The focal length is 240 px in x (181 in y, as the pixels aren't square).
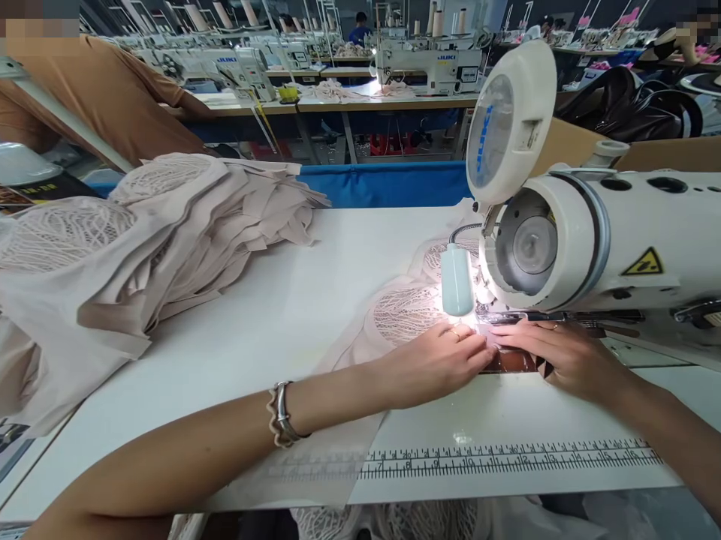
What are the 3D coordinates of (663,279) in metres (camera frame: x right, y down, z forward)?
(0.151, 0.006, 0.095)

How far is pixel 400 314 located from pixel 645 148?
45.1 cm

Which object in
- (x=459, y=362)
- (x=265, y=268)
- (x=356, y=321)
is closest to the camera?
(x=459, y=362)

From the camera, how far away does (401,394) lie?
0.205 meters

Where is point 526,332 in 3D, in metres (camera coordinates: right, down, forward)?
(0.180, 0.091, 0.231)

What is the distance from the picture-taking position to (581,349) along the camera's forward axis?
19.2 centimetres

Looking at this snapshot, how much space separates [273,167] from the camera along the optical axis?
1.467 ft

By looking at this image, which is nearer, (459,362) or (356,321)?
(459,362)

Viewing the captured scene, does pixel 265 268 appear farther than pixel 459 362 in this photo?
Yes

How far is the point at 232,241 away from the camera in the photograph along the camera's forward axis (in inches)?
15.07

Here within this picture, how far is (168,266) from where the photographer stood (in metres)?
0.304

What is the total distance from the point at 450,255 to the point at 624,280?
13.0 cm

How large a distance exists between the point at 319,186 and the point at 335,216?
307 millimetres

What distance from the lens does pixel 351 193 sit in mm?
736

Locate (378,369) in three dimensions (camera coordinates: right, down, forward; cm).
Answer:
(1.8, 12.5, 22.2)

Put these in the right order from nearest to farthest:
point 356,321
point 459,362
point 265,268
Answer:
point 459,362, point 356,321, point 265,268

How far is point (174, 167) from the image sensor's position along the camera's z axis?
348 mm

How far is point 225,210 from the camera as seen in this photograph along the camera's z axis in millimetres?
364

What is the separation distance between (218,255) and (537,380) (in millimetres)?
467

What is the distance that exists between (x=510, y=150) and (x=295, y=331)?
0.332 meters

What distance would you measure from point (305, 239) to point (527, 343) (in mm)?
390

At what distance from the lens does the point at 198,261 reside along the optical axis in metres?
0.352
